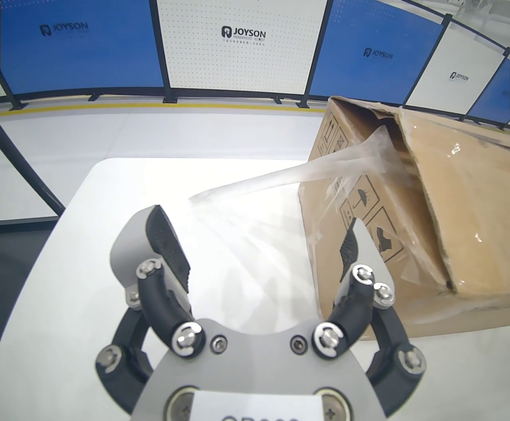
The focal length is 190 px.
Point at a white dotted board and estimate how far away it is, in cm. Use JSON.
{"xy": [209, 52], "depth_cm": 172.1}
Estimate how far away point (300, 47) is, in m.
1.816
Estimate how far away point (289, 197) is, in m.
0.345
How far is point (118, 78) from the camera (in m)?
1.710
